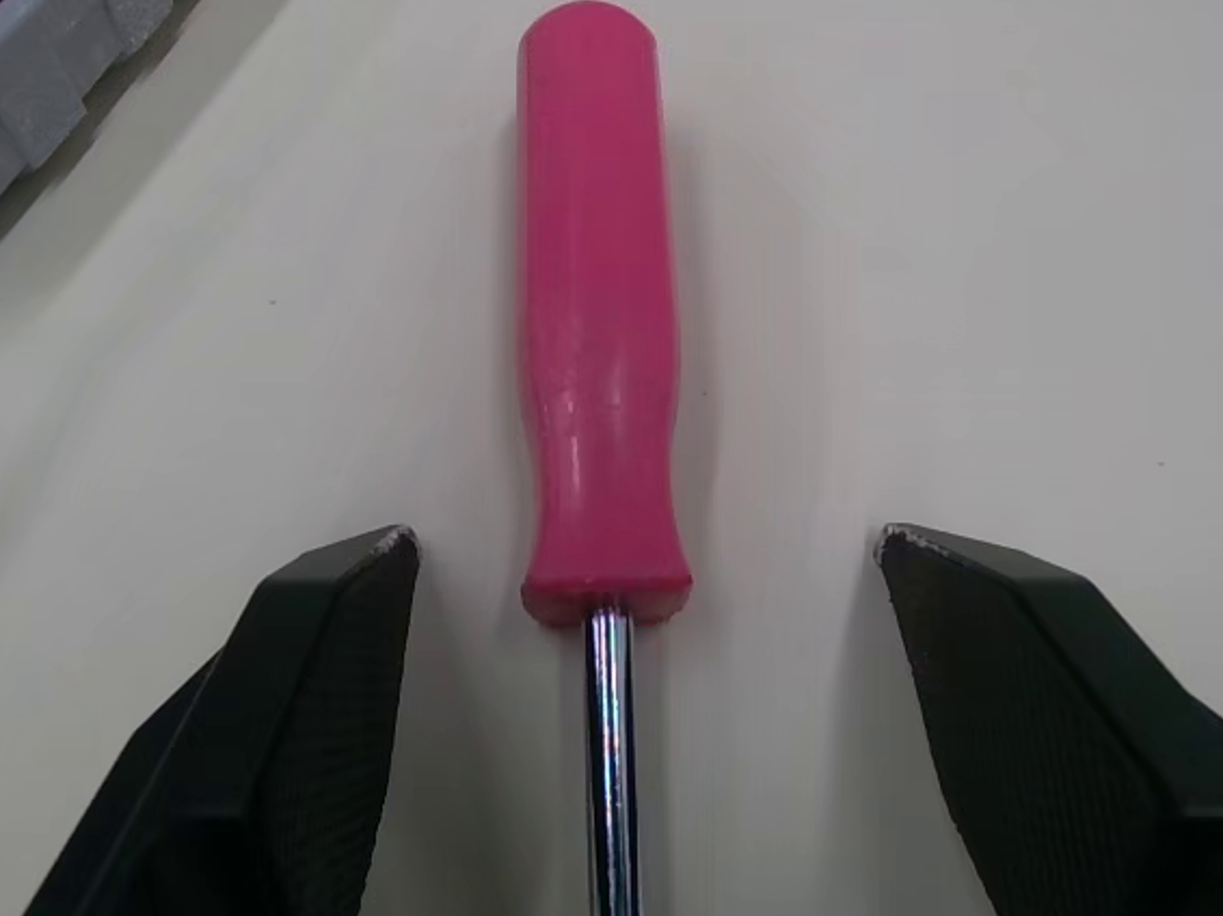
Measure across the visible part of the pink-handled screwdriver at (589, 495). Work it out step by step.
Real size ≈ 1.4 cm
Edges: (538, 496), (669, 495)
Apparent size = sqrt((669 - 538)^2 + (496 - 495)^2) = 131 px
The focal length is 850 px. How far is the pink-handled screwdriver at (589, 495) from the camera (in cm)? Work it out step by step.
Depth = focal length * real size / apparent size = 850 * 1.4 / 131 = 9.1 cm
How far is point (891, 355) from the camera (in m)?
0.110
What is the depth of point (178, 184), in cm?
12.2
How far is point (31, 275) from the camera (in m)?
0.114
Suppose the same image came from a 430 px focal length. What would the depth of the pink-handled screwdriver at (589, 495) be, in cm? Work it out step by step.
Depth = focal length * real size / apparent size = 430 * 1.4 / 131 = 4.6 cm
